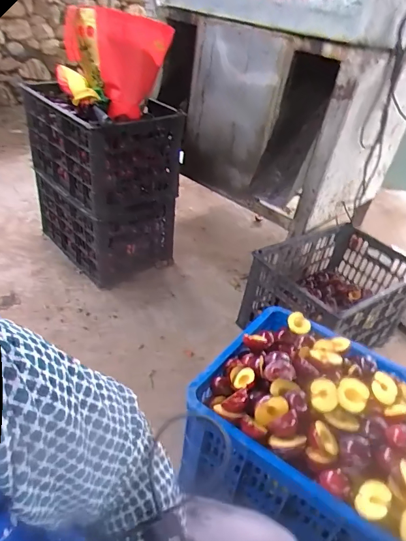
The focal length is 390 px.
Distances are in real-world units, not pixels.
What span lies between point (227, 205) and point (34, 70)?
1454 mm

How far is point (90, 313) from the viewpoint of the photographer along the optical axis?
121.7cm

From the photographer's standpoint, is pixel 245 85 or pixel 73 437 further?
pixel 245 85

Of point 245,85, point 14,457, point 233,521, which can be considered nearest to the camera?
point 14,457

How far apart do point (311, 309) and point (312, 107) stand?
2.099 ft

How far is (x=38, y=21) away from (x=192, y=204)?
1256 mm

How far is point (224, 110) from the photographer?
4.406ft

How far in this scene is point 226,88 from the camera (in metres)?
1.327

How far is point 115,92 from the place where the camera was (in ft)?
3.337

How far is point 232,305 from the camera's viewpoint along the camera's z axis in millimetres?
1359

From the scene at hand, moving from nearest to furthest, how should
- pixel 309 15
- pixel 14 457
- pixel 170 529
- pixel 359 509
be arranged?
pixel 14 457 < pixel 170 529 < pixel 359 509 < pixel 309 15

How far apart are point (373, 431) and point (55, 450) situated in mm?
570

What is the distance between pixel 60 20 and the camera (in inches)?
79.89

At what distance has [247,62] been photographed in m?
1.243

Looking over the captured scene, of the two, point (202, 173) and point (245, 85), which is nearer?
point (245, 85)

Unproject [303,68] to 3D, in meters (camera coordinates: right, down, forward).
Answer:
(0.288, -0.580, 1.108)

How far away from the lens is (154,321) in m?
1.248

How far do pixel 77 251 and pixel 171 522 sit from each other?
1156 mm

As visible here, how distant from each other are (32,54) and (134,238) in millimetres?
1578

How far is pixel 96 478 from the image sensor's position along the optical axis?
1.044ft

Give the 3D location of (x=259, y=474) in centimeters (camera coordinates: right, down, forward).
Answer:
(9.4, 34.2, 64.5)

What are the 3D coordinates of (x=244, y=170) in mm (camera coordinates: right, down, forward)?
(148, -359, 1382)

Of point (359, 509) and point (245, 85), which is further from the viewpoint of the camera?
point (245, 85)
